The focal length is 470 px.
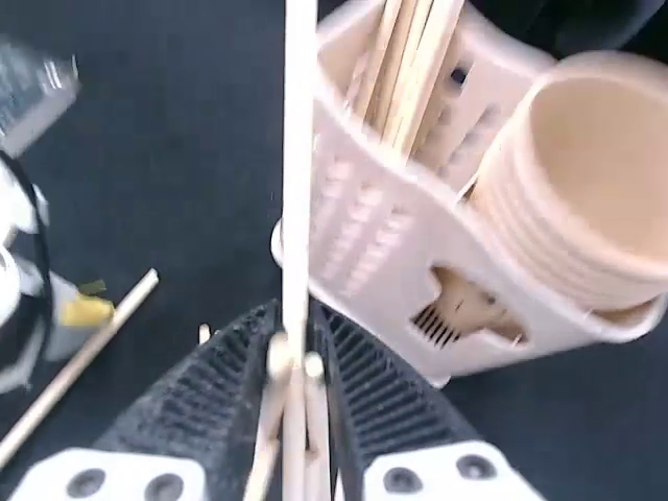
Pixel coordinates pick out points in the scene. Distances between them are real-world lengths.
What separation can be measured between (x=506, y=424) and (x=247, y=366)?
24.2cm

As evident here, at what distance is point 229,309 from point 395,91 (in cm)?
15.6

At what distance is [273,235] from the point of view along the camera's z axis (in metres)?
0.306

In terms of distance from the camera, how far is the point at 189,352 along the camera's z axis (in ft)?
0.890

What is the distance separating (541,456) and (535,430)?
0.015 metres

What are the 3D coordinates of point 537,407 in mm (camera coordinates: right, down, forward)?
(130, 102, 296)

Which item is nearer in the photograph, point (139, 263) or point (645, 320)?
point (645, 320)

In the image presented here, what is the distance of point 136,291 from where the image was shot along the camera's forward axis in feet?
0.912

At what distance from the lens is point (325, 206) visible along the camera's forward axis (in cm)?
20.6

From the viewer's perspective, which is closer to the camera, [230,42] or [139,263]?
[139,263]

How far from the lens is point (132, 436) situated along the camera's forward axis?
8.1 cm

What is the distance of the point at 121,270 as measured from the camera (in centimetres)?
28.1

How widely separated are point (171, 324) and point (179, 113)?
14.5cm

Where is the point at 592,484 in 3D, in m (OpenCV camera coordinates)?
(0.159, 0.145, 0.285)

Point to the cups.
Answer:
(585,198)

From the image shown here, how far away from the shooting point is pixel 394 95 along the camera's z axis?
0.220 metres

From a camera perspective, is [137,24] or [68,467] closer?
[68,467]

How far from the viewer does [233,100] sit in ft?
1.102

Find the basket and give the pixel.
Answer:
[386, 240]
